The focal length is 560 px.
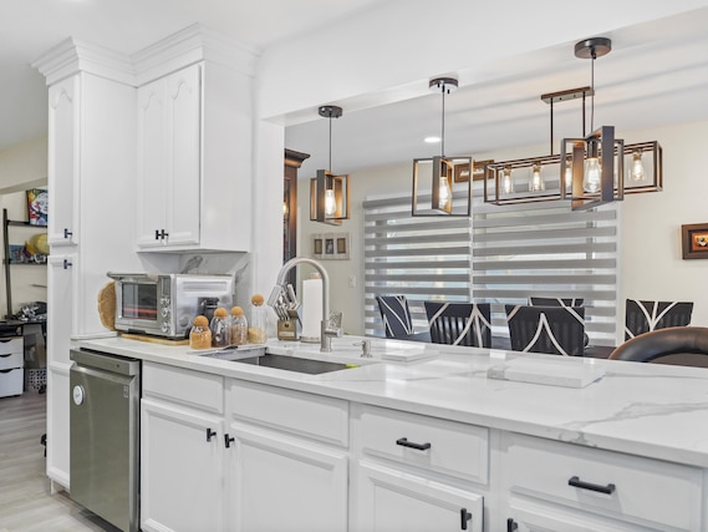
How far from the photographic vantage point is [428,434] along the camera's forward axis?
1.48 m

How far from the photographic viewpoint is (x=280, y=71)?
9.47ft

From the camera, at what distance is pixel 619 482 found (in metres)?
1.18

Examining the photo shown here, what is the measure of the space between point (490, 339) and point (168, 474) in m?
2.23

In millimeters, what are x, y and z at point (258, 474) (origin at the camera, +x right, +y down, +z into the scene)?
(-336, 728, 1952)

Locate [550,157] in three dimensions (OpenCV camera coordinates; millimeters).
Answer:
(1203, -662, 3400)

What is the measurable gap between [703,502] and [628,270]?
3934mm

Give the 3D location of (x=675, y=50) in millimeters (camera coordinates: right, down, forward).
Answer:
(1699, -1139, 2936)

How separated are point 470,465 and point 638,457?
397mm

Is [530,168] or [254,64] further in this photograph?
[530,168]

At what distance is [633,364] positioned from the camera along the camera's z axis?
2.07m

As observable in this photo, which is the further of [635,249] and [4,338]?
[4,338]

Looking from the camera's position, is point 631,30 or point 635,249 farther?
point 635,249

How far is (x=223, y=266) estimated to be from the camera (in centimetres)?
314

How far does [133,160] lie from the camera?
125 inches

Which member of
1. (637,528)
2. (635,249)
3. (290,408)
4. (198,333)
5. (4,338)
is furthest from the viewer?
(4,338)

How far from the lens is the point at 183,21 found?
268 centimetres

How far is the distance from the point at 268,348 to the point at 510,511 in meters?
1.50

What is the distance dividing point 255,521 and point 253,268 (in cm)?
139

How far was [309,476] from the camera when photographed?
1764 mm

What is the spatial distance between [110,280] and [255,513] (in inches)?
66.0

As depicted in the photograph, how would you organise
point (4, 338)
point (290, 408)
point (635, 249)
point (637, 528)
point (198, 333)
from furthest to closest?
point (4, 338) → point (635, 249) → point (198, 333) → point (290, 408) → point (637, 528)

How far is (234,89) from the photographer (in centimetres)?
293
